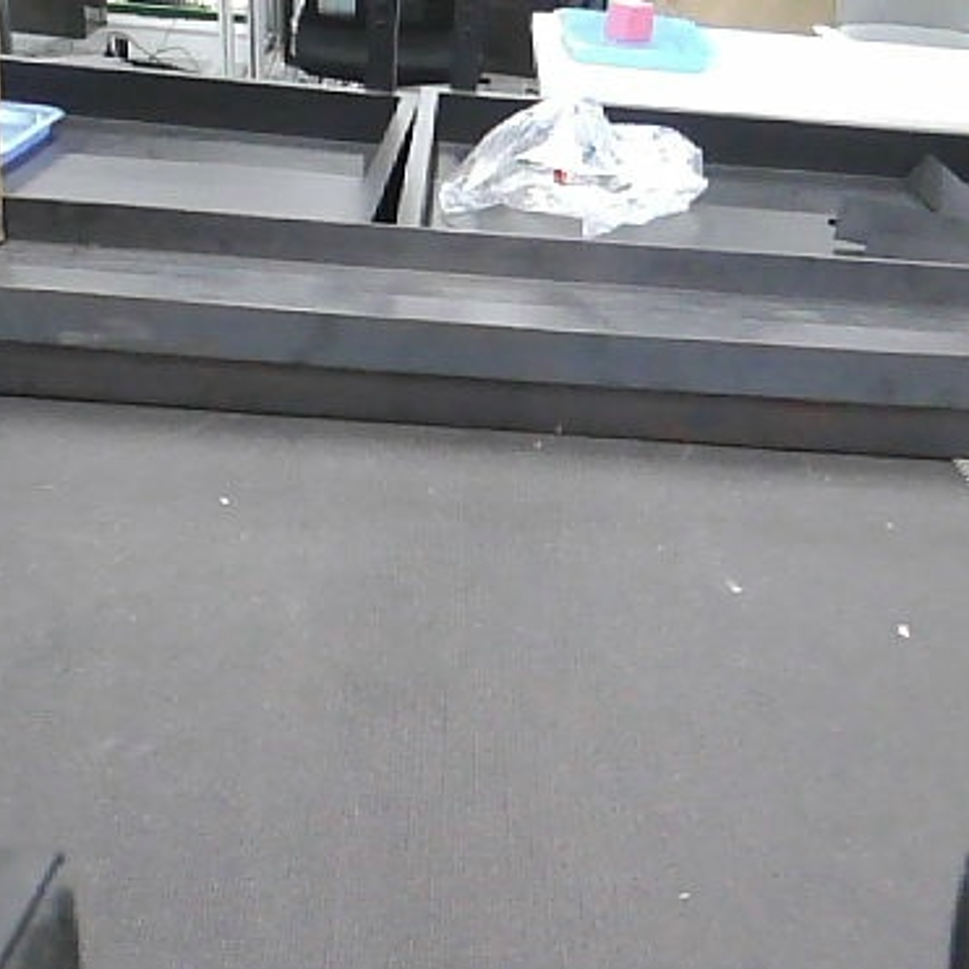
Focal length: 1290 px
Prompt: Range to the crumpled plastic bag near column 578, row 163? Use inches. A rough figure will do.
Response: 64

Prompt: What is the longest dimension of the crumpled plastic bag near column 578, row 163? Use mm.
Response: 308

